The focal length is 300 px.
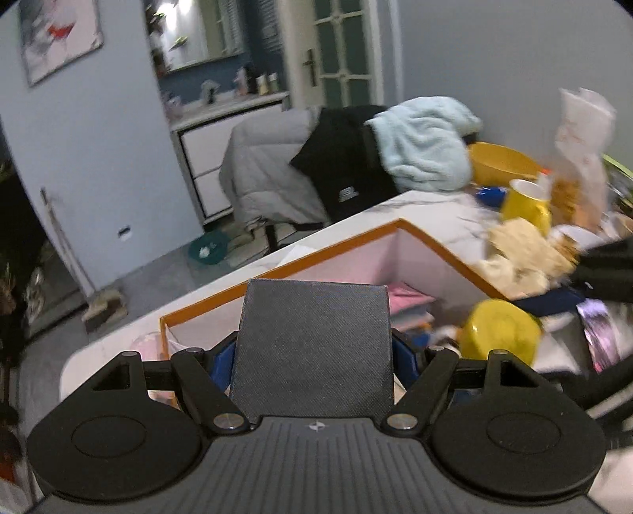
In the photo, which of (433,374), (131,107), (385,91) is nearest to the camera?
(433,374)

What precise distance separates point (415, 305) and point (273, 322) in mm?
210

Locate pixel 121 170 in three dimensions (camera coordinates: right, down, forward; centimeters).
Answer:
(-106.0, -51.7, 129.4)

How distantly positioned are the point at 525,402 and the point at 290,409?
8.2 cm

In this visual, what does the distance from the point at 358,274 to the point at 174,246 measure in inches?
66.45

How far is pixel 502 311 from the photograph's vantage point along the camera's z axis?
0.460 feet

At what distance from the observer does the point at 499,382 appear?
0.223ft

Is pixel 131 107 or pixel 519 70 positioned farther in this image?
pixel 131 107

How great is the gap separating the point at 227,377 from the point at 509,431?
0.102 meters

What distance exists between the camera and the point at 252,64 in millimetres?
1813

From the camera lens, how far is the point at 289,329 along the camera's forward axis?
122 mm

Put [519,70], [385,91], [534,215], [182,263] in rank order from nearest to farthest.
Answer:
[534,215] < [519,70] < [385,91] < [182,263]

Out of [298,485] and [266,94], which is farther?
[266,94]

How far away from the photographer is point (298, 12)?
126.9cm

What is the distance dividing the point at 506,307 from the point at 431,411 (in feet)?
0.370

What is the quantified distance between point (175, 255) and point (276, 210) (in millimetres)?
1210

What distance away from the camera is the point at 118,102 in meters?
1.091

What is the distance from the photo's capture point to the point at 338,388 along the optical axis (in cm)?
10.9

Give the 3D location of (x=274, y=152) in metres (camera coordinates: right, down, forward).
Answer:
(-0.121, -0.321, 0.797)

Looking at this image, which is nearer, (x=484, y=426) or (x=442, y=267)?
(x=484, y=426)

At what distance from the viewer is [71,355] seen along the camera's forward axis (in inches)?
47.68

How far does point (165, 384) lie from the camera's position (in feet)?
0.283

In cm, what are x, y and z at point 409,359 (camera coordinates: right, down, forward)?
(3.7, 3.7, 10.9)
